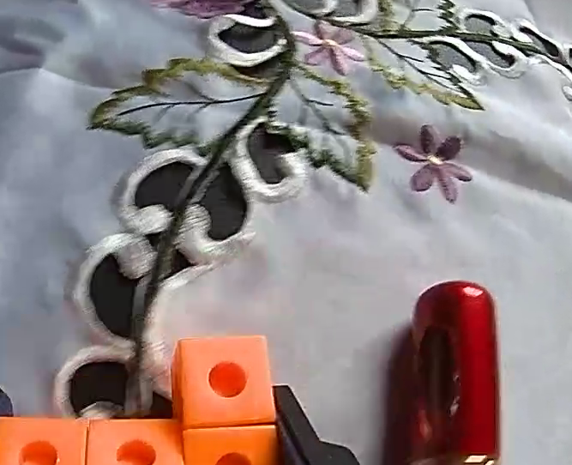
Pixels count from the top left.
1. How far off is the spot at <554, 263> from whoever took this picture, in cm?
17.8
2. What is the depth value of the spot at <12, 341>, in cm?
12.2
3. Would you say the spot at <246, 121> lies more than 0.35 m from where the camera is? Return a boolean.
False
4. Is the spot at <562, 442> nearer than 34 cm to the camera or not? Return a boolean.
True
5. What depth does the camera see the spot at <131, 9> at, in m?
0.183
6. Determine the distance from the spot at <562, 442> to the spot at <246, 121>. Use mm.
151
